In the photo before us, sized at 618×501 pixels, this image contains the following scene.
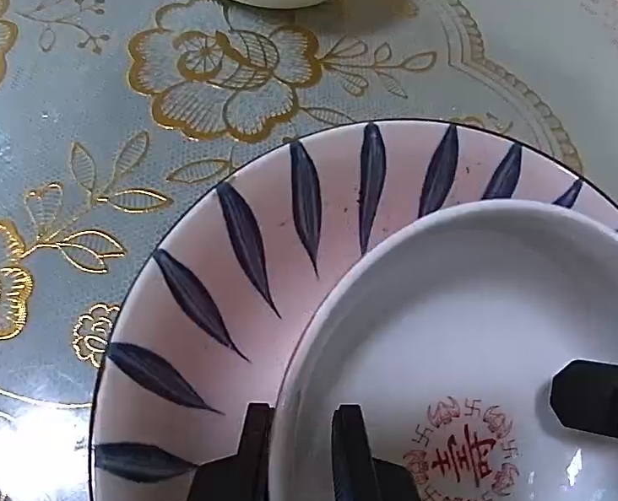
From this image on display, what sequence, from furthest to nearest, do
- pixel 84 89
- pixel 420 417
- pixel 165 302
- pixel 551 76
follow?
1. pixel 551 76
2. pixel 84 89
3. pixel 420 417
4. pixel 165 302

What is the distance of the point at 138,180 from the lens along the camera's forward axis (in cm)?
18.2

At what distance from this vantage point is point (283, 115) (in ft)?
0.690

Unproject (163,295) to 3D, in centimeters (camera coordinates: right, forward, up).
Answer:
(-3.2, 11.0, -1.0)

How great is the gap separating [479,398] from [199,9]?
0.692 ft

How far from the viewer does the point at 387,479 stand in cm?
8.8

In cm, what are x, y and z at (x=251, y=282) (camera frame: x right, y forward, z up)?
(-1.5, 13.5, -0.8)

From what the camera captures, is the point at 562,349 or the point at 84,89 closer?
the point at 562,349

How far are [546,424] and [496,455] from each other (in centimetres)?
1.8

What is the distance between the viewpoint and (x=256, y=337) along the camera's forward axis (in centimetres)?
14.1

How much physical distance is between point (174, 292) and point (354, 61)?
0.166 m

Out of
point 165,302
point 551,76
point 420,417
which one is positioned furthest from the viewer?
point 551,76

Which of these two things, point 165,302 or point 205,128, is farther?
point 205,128

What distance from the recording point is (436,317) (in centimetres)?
13.4

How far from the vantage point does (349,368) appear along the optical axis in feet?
0.410

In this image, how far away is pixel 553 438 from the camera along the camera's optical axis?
135mm

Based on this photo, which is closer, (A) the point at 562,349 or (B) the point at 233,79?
(A) the point at 562,349

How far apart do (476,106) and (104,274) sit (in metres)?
0.188

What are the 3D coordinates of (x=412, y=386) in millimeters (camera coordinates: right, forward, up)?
(28, 135, -37)

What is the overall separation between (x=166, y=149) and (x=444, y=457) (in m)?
0.144

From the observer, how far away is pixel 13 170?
0.172 metres

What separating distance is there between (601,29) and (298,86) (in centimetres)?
27.2

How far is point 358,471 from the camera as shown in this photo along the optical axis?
0.087m
